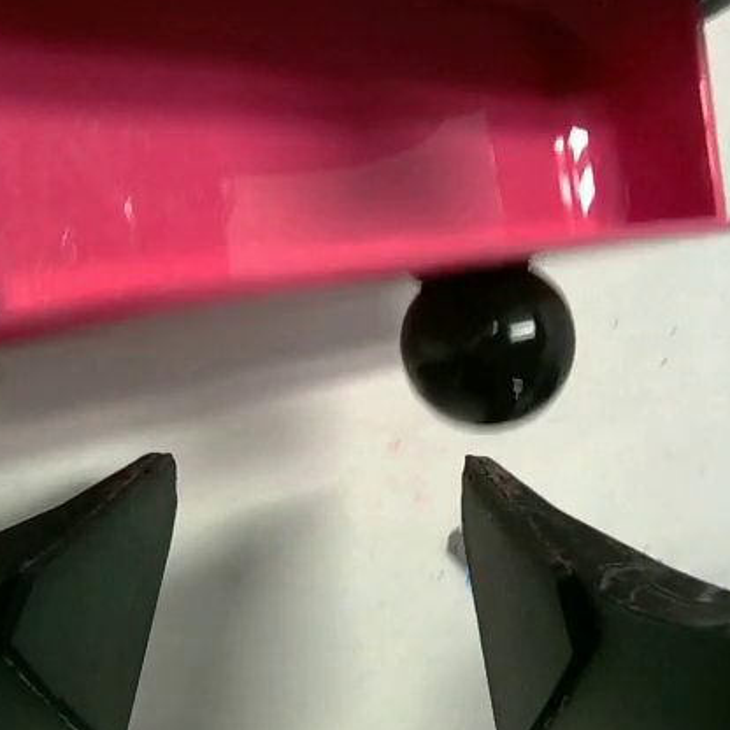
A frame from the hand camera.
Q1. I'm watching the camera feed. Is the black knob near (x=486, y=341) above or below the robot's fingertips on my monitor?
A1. Above.

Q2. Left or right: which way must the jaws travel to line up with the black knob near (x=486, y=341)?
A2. Right.

